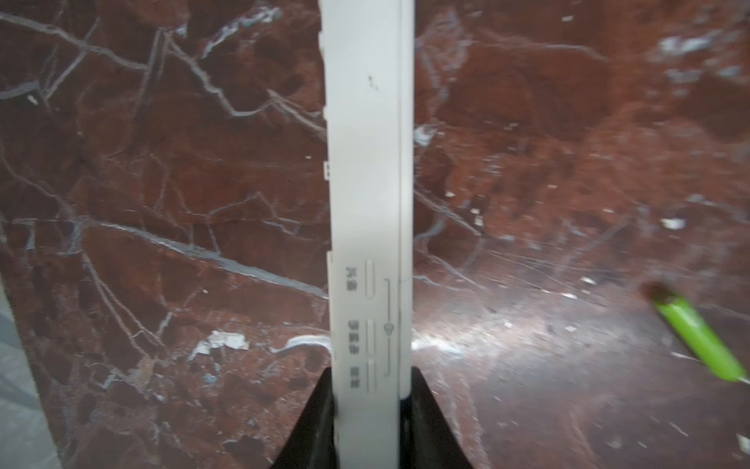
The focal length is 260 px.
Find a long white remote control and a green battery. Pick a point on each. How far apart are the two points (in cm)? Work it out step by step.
Long white remote control: at (365, 40), depth ≈ 6.1 cm
Green battery: at (681, 315), depth ≈ 12.0 cm
Gap in the image plane ≈ 16.2 cm
Depth gap = 12.0 − 6.1 = 5.9 cm
Distance = √(gap in the image plane² + depth gap²) = √(16.2² + 5.9²) = 17.2 cm
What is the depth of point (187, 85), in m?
0.164
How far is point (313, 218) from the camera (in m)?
0.160
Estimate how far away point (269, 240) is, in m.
0.169
